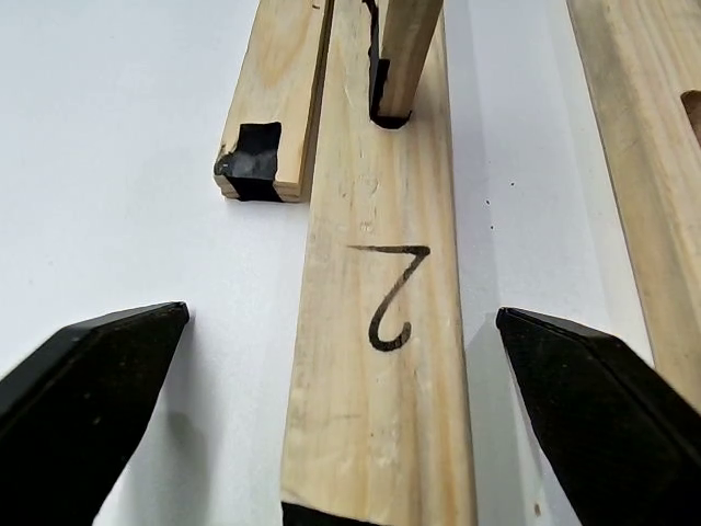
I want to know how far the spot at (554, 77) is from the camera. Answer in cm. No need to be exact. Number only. 13
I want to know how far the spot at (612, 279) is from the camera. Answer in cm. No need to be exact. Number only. 11
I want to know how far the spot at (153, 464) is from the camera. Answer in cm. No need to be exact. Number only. 9
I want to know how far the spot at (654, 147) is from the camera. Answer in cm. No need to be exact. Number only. 10
